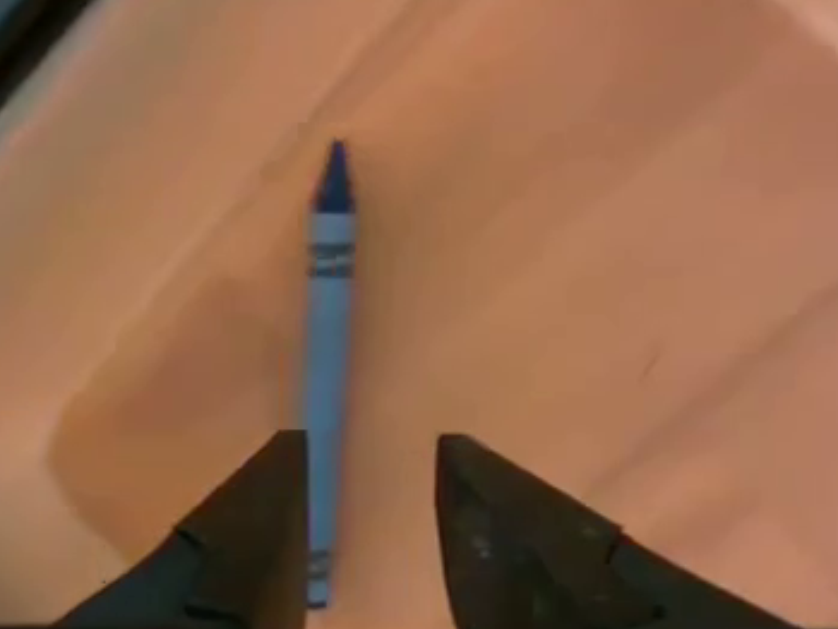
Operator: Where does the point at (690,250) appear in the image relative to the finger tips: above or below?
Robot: The point at (690,250) appears above the finger tips in the image.
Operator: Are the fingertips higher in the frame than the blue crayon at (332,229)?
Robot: No.
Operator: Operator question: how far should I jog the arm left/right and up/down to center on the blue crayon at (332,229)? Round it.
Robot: 0 inches left / 1 inch up.
